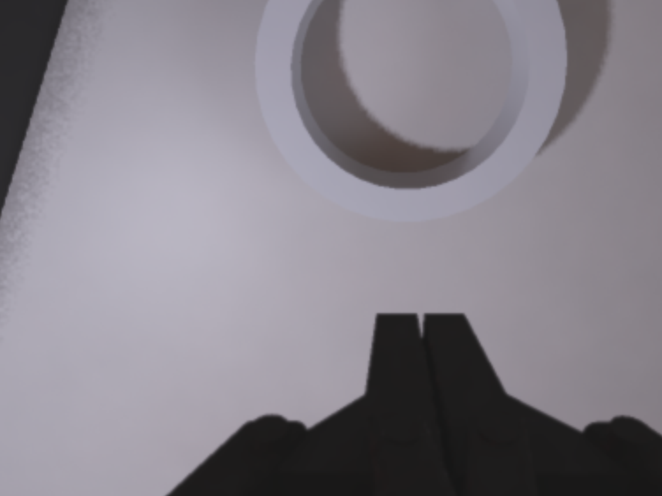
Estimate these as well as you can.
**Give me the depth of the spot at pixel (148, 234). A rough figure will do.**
About 225 millimeters from the camera.

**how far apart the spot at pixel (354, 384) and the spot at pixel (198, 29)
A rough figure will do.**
It's about 156 millimeters.

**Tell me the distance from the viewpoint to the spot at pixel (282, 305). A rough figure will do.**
Close to 232 millimeters.

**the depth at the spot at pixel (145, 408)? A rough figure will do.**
Around 256 millimeters.

